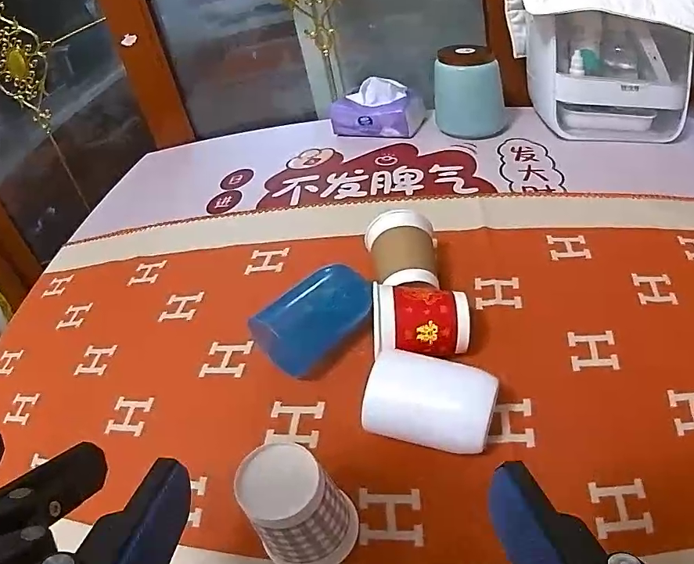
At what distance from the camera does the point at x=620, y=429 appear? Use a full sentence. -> From where the picture was taken, the point at x=620, y=429 is about 13.3 inches away.
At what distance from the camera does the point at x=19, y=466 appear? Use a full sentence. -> From where the picture was taken, the point at x=19, y=466 is about 16.0 inches away.
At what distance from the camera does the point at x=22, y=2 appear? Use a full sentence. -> From where the picture was taken, the point at x=22, y=2 is about 30.4 inches away.
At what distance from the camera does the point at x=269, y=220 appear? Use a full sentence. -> From where the picture was taken, the point at x=269, y=220 is about 25.8 inches away.
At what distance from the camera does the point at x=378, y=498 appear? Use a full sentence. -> From where the picture was taken, the point at x=378, y=498 is about 13.3 inches away.
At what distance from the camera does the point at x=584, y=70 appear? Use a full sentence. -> From where the picture was taken, the point at x=584, y=70 is about 24.3 inches away.
